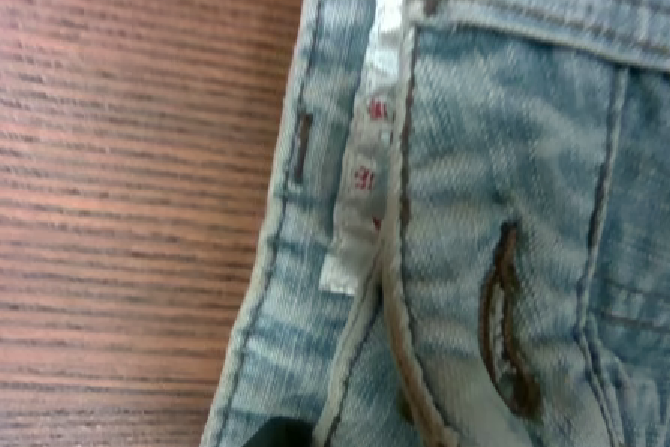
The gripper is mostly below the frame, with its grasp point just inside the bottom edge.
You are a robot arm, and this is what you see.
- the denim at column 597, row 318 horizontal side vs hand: Right
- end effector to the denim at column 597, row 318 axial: 2 centimetres
